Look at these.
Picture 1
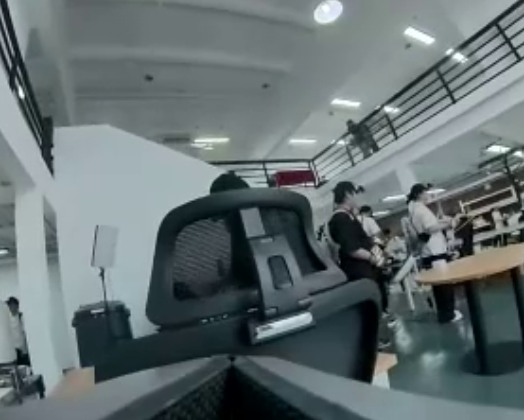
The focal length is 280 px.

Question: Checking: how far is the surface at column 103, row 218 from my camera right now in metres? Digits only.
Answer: 3.43

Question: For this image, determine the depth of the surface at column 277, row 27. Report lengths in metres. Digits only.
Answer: 5.75

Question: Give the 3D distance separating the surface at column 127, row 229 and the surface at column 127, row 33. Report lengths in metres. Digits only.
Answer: 4.02

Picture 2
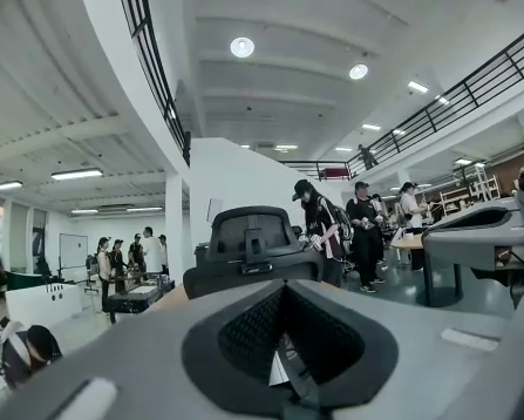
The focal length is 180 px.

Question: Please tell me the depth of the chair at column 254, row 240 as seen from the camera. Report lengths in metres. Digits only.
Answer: 0.56

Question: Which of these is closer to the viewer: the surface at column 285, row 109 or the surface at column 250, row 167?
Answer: surface at column 250, row 167

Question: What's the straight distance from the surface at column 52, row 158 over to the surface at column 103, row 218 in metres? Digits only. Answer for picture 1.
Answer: 1.21

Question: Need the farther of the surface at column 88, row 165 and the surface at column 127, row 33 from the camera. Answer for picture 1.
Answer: surface at column 127, row 33

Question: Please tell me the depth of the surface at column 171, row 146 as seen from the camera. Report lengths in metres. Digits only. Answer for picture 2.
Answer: 2.60

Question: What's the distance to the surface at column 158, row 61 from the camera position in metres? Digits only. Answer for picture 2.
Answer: 1.86

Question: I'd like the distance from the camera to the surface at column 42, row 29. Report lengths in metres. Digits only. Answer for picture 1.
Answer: 2.92

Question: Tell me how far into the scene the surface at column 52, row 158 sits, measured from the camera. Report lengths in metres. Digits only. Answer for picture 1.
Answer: 3.37

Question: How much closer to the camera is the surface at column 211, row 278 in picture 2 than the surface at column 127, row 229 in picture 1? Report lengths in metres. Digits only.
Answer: 2.99

